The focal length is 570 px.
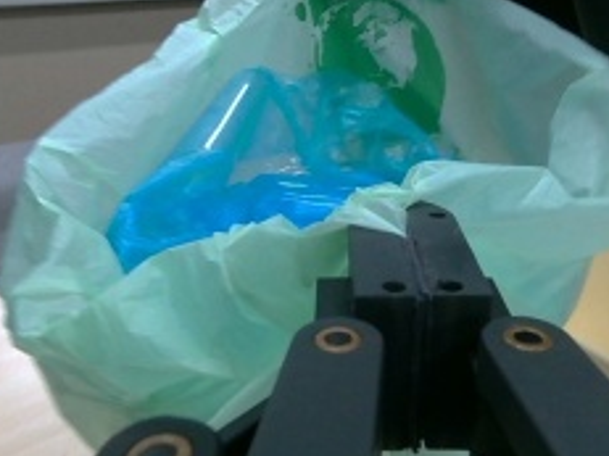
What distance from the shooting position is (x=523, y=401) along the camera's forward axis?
0.194 feet

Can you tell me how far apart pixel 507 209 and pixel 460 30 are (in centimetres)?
11.1

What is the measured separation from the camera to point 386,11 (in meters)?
0.23

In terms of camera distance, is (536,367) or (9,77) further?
(9,77)

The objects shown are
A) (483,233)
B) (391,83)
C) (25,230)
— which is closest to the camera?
(483,233)

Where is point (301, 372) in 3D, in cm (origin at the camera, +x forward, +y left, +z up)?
(6.5, 0.0, -1.6)

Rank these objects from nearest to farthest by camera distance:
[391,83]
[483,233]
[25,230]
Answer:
[483,233] < [25,230] < [391,83]

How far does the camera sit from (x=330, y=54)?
0.24 meters

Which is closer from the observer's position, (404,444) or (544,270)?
(404,444)

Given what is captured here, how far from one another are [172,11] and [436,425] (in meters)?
1.74

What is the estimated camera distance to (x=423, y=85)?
227 mm

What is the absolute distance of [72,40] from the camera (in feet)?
5.11

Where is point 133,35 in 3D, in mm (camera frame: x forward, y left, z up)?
(1630, 478, 542)

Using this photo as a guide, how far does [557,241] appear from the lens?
137mm

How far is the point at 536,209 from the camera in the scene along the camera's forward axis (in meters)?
0.13

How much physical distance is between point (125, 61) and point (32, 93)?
256mm

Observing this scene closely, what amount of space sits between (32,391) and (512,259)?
385mm

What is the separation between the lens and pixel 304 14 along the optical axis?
234 millimetres

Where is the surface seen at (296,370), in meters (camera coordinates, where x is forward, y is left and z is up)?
(0.066, 0.001, -0.016)

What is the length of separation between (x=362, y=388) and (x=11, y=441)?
1.289 feet

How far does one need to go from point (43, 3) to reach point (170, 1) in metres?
0.33

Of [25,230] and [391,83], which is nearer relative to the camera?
[25,230]

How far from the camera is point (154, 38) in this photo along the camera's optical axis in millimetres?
1661
